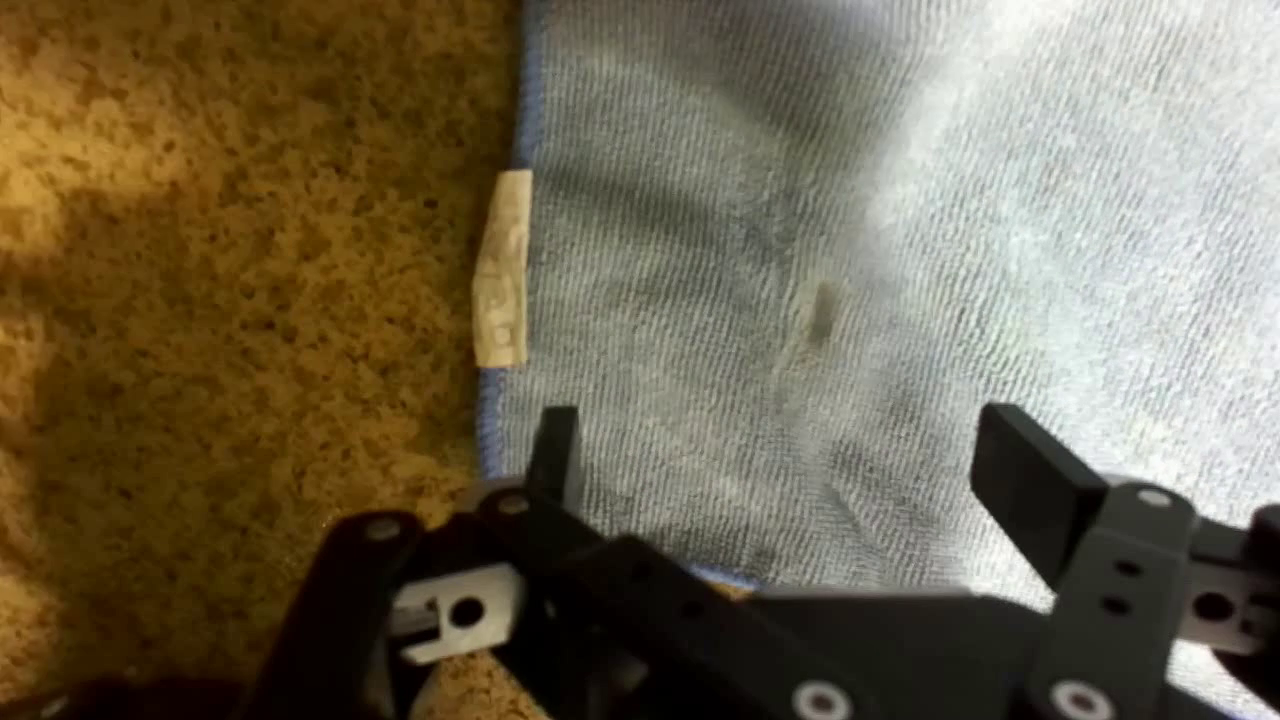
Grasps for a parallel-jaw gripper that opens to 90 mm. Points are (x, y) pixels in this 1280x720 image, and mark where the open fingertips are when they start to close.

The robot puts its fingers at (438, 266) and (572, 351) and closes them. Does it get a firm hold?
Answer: Yes

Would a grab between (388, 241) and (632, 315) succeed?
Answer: Yes

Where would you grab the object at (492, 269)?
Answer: [[437, 279], [577, 289]]

